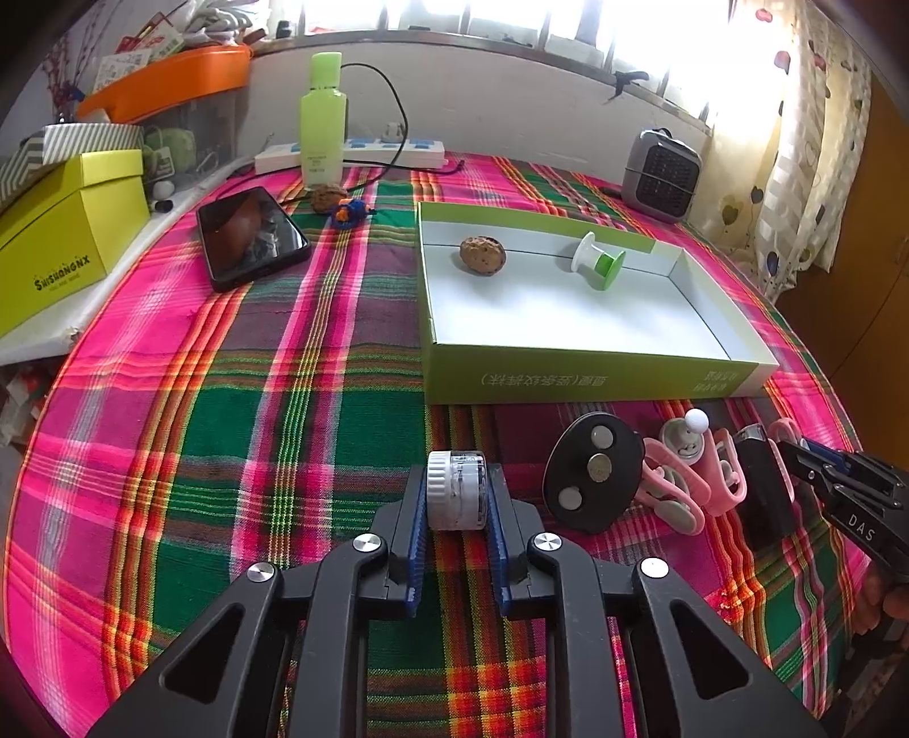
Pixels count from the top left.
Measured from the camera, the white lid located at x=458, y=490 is 4 in away.
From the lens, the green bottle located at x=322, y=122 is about 10 in away.
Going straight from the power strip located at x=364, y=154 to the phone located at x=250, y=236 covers 9 in.
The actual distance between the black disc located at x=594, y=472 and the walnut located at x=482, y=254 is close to 6 in.
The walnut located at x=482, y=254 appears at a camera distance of 8 in.
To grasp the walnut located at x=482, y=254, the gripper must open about 1 in.
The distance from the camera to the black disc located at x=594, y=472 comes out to 4 in.
